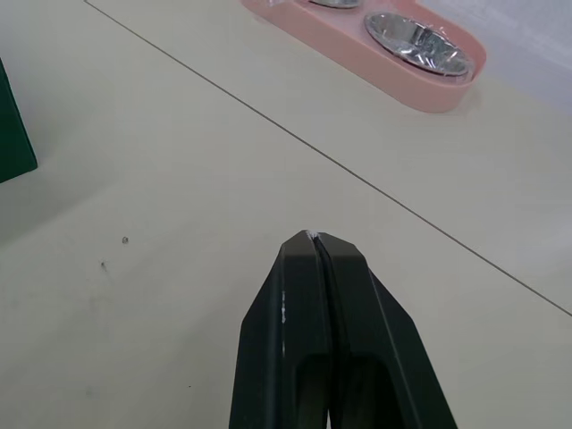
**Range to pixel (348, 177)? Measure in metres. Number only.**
0.275

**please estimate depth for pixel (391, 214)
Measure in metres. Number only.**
0.264

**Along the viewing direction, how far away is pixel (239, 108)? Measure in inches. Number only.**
11.4

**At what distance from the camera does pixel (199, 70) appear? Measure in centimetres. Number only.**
30.8

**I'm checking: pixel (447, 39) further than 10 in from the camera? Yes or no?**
yes

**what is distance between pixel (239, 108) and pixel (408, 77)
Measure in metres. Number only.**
0.204

